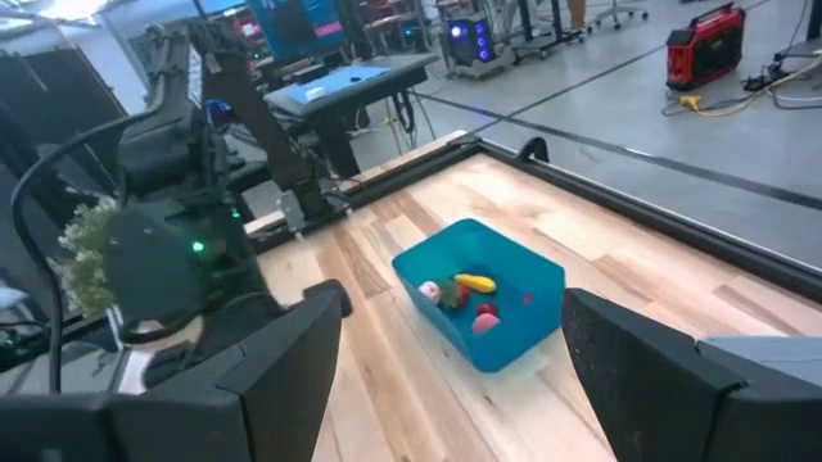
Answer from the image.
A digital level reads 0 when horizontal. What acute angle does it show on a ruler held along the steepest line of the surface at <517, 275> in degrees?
80°.
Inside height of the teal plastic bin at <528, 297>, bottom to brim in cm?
6.1 cm.
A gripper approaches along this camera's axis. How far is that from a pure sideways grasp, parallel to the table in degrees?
30°.
